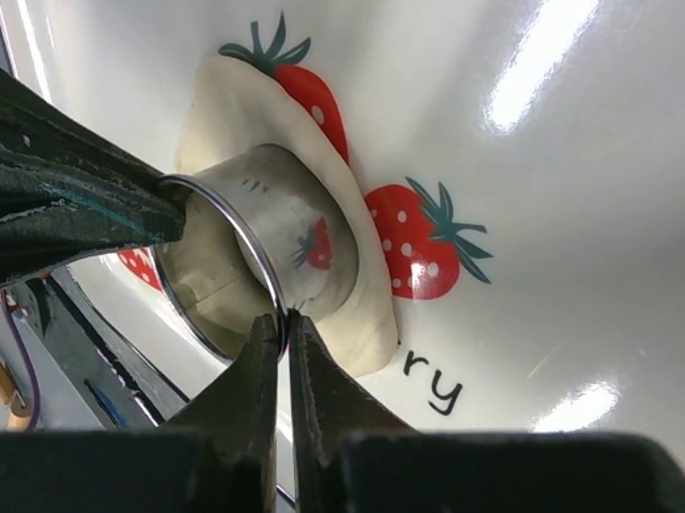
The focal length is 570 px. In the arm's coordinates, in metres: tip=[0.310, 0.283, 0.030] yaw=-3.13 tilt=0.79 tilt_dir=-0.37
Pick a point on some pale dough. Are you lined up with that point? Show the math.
Pale dough: at (244, 115)
Where the gripper would land if lowered straight down: (331, 296)
Offset right in the picture ~ -0.043 m
Offset up in the picture ~ 0.039 m
Picture right, in the arm's axes = (cos(yaw), sin(yaw)) = (cos(-3.13), sin(-3.13)) = (-1.000, -0.012)
Picture up, in the arm's axes = (-sin(yaw), cos(yaw)) = (0.012, -1.000)
Move = offset right * picture right + offset up * picture up = -0.043 * (-1.000, -0.012) + 0.039 * (0.012, -1.000) = (0.043, -0.038) m
Target = tip + move = (0.310, 0.283) + (0.043, -0.038) = (0.353, 0.245) m
Distance to move = sqrt(0.043**2 + (-0.038)**2) = 0.057 m
Lined up (within 0.02 m)? 0.057 >= 0.02, so no
